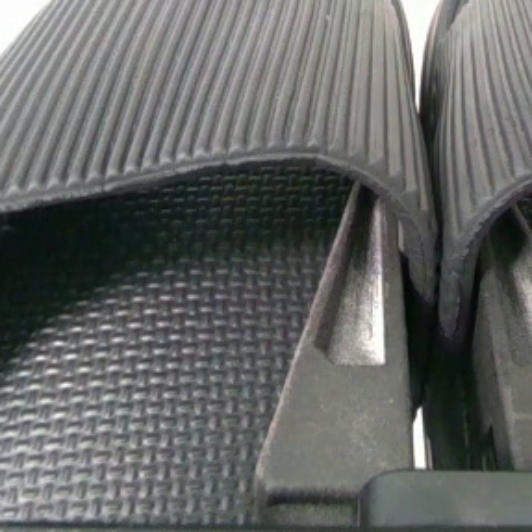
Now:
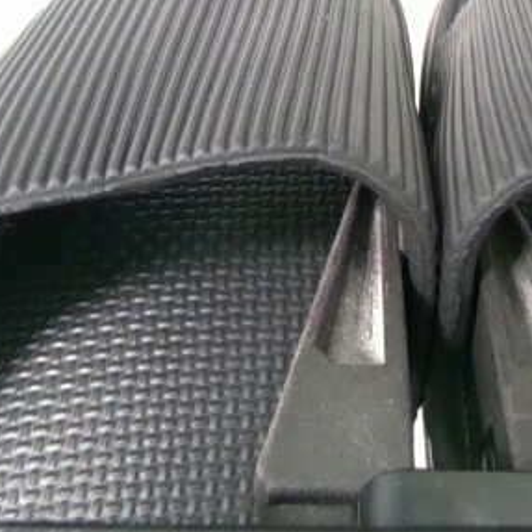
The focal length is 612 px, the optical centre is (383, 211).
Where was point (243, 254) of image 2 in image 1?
moved
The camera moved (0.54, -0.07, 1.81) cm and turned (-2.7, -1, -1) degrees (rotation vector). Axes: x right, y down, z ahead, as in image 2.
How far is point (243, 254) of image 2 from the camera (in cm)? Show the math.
In image 1: it moved, so can't triangulate
Depth ≈ 11.3 cm
